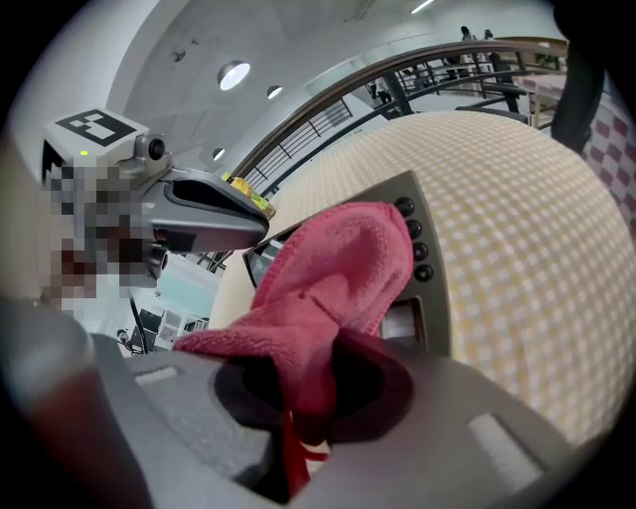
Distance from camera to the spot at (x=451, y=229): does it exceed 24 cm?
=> No
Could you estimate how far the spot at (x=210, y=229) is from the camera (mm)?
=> 92 mm
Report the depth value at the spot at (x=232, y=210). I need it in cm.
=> 11.7 cm
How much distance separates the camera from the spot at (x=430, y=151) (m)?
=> 0.218 m
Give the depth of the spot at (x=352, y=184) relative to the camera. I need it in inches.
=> 12.9 in
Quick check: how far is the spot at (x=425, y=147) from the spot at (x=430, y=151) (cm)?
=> 2.6 cm
